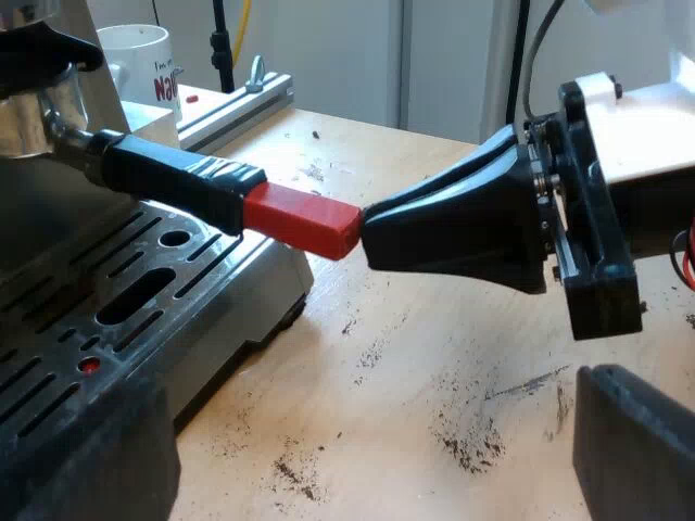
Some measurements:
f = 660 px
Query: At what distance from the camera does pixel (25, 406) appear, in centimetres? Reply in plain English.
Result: From the viewpoint of this photo, pixel (25, 406) is 30.5 centimetres away.
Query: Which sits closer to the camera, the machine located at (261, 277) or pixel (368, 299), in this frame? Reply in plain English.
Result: Of the machine located at (261, 277) and pixel (368, 299), the camera is closer to the machine located at (261, 277).
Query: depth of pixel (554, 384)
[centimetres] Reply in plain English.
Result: Seen from the camera, pixel (554, 384) lies at a depth of 39.5 centimetres.
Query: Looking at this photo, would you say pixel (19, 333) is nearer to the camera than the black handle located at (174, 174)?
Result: no
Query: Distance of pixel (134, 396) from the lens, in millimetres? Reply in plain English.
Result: The range from the camera to pixel (134, 396) is 106 millimetres.
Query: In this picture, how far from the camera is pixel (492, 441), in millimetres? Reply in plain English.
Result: The z-distance from the camera to pixel (492, 441) is 360 millimetres.
